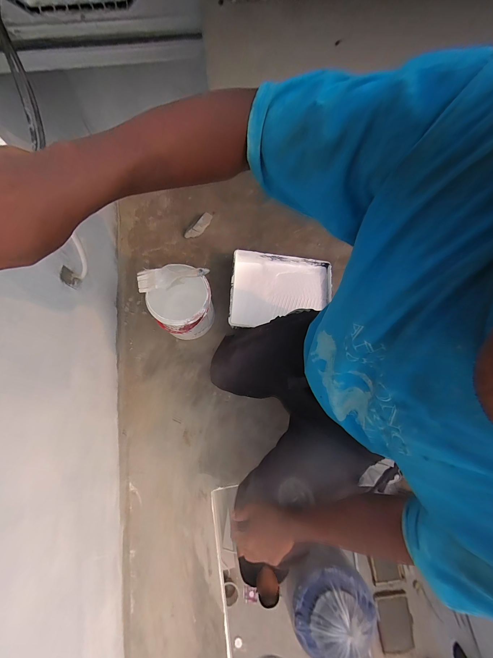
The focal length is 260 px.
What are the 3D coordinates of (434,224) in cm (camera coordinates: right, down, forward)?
(13.5, -7.4, 18.3)

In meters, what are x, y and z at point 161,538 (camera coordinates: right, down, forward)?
(-0.226, 0.555, 0.681)

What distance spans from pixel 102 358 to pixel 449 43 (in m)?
0.96

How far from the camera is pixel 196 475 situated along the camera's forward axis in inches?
28.79

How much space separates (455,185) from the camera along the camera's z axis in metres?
0.17

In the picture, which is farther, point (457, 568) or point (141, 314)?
point (141, 314)

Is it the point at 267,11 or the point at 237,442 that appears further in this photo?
the point at 237,442

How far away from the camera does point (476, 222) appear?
165mm

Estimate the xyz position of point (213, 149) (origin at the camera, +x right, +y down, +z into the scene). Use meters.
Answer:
(-0.035, -0.187, 0.268)

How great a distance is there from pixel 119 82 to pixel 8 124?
22.1 cm

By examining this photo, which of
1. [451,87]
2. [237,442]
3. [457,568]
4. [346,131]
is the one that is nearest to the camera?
[451,87]

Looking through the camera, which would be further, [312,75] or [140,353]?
[140,353]

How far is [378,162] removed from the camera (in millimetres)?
207

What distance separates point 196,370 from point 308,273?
0.52 metres

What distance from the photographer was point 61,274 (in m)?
0.59

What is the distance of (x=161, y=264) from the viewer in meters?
0.95

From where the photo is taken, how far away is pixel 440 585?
283 millimetres

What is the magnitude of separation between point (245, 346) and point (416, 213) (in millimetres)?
547

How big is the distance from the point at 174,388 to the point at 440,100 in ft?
2.65

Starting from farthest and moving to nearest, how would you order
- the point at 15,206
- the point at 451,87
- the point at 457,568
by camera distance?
the point at 457,568
the point at 15,206
the point at 451,87

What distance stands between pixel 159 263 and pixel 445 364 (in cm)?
93.0

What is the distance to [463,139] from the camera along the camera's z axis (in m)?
0.16

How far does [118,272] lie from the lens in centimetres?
88.7
